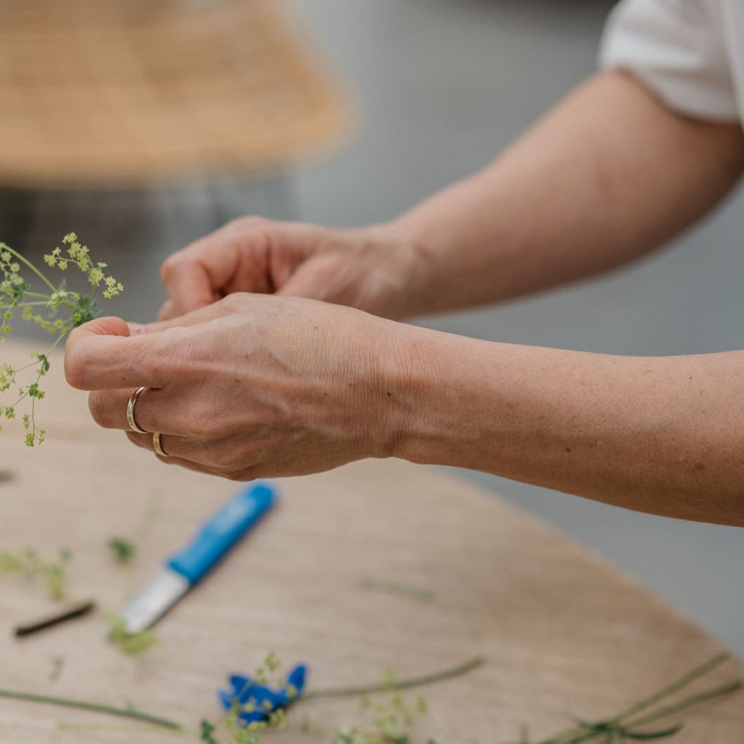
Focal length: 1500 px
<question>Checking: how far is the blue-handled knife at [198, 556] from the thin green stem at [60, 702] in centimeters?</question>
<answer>Somewhere around 9.7 cm.</answer>
